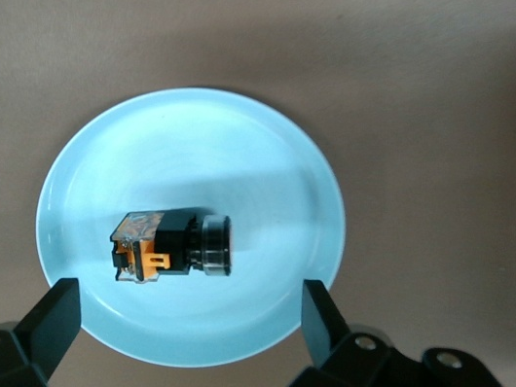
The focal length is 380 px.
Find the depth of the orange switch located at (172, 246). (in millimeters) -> 208 mm
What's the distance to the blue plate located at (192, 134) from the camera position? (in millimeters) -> 225 mm
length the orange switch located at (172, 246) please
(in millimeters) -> 67 mm
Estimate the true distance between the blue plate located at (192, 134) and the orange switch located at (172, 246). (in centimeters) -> 6.6 cm
